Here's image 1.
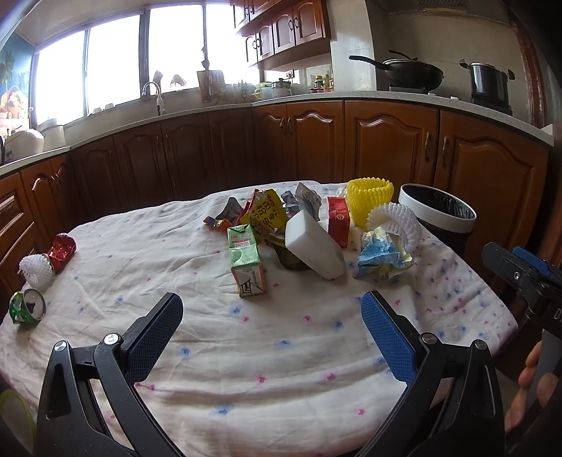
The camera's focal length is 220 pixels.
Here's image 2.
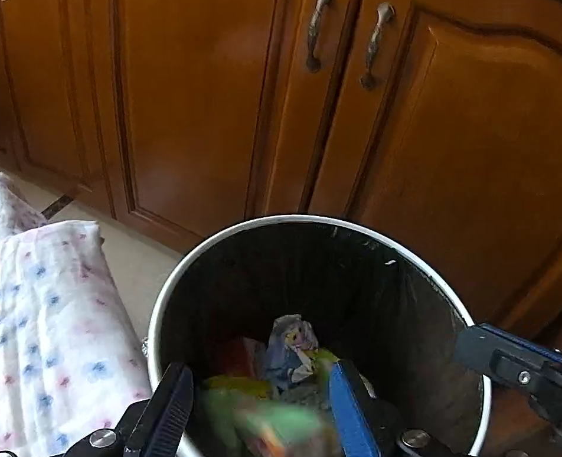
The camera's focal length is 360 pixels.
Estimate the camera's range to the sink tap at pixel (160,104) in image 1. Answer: 1430 mm
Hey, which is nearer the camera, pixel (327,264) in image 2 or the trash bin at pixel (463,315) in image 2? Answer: the trash bin at pixel (463,315) in image 2
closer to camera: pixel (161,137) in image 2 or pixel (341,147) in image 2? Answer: pixel (341,147) in image 2
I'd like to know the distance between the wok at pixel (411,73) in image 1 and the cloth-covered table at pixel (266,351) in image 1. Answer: 1114 mm
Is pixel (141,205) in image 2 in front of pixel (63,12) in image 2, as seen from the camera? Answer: nope
